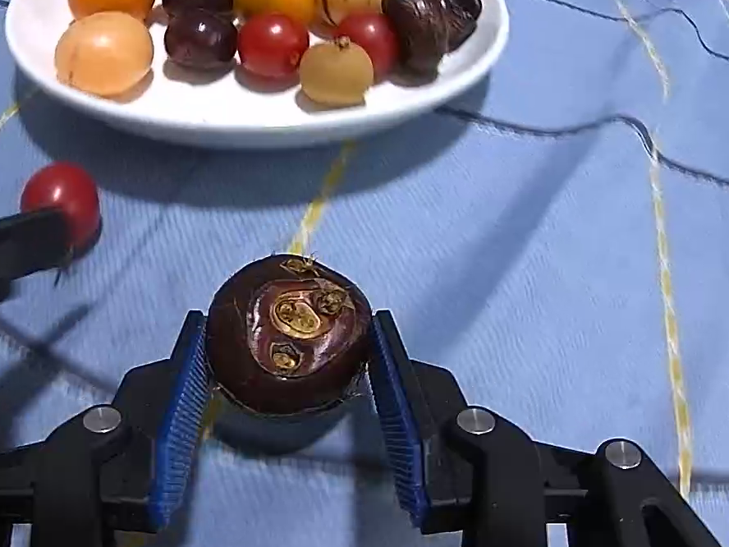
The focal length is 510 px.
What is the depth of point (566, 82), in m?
0.240
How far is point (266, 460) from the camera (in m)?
0.126
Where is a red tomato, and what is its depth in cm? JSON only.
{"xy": [272, 43], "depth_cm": 20.1}
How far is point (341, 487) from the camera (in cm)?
12.0
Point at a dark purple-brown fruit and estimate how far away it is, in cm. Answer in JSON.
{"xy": [286, 321], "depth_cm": 10.9}
